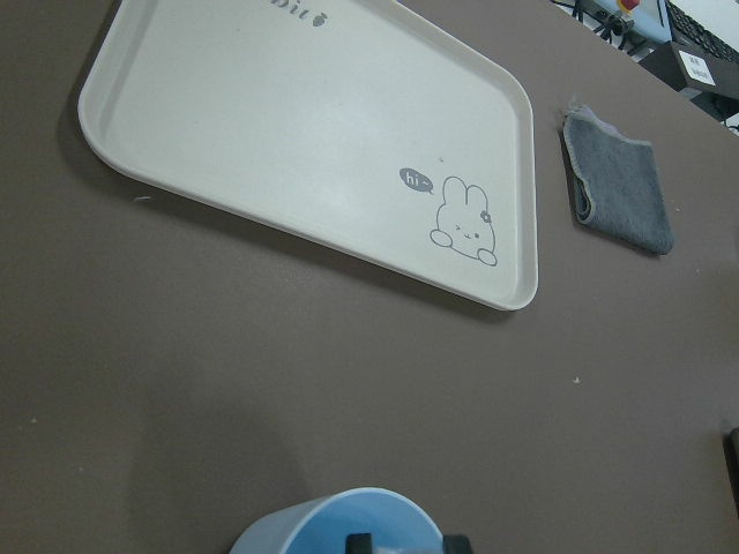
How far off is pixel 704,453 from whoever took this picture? That's 44.9 cm.
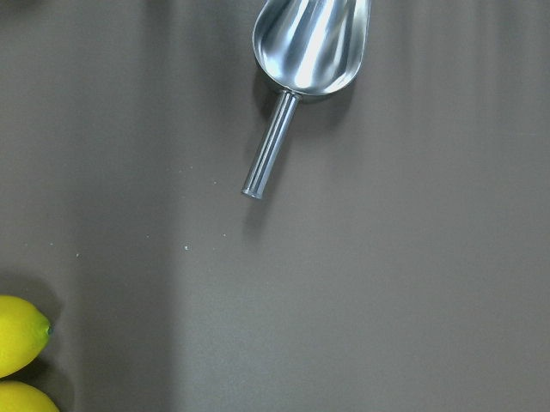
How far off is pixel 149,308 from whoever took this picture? That's 36.9 cm.
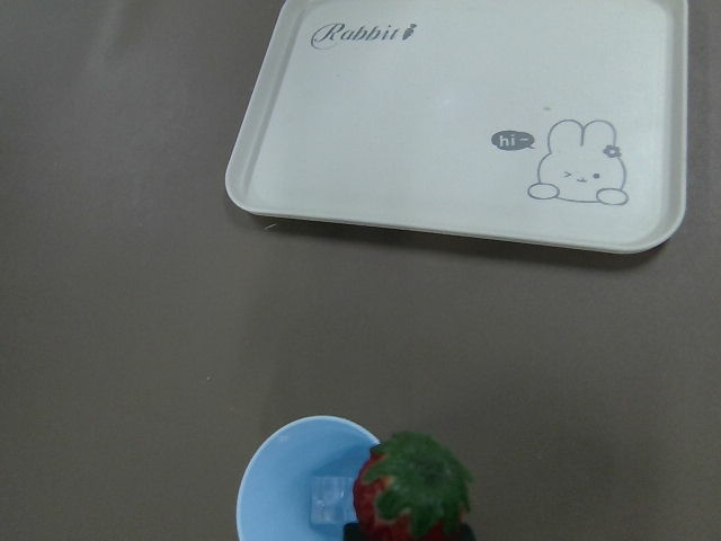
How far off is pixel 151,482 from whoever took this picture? That's 33.0 cm.
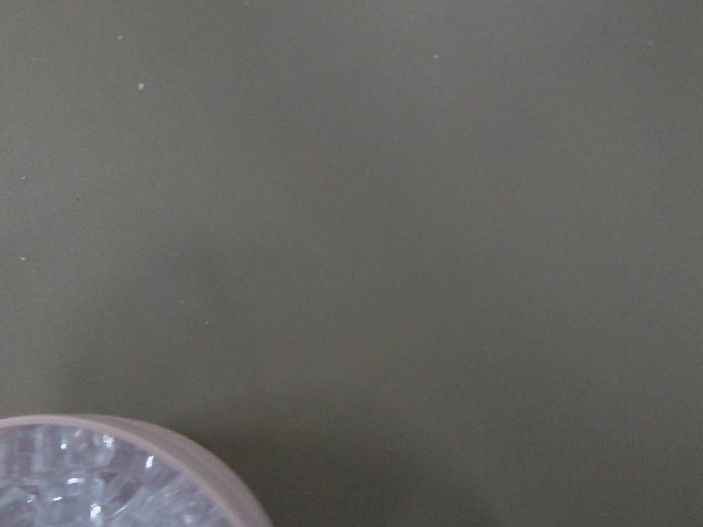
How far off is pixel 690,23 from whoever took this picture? That's 29.6 cm.
